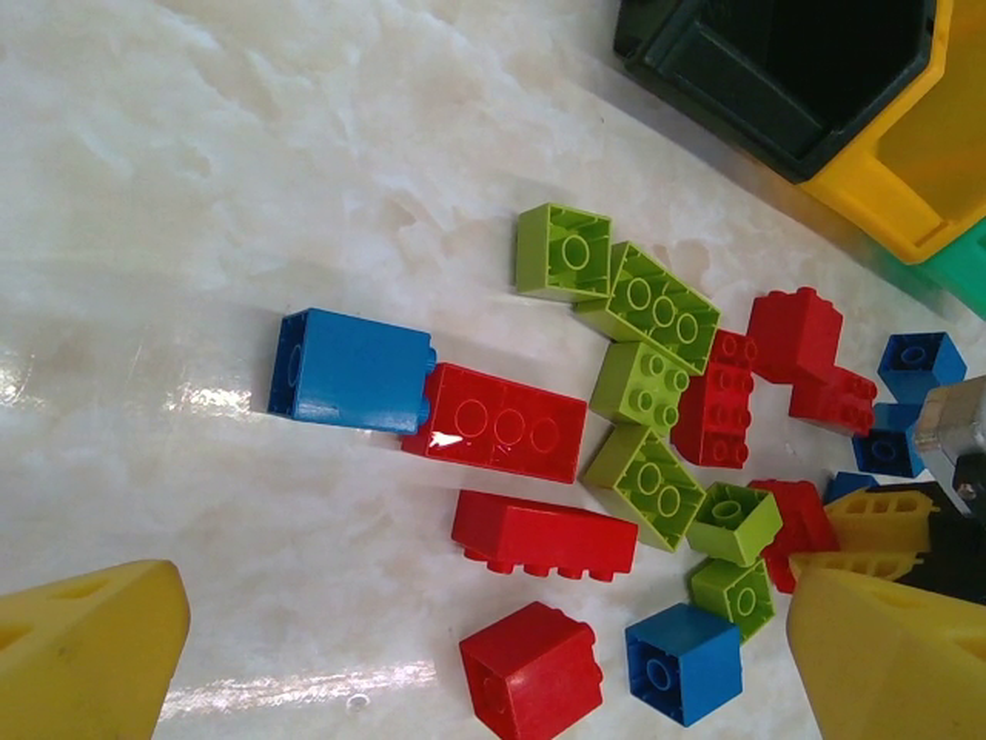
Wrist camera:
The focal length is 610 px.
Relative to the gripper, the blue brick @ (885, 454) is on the right.
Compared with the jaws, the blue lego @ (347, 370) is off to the left.
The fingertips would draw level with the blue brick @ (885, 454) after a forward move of twenty-four centimetres.
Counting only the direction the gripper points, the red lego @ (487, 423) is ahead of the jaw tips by eleven centimetres.
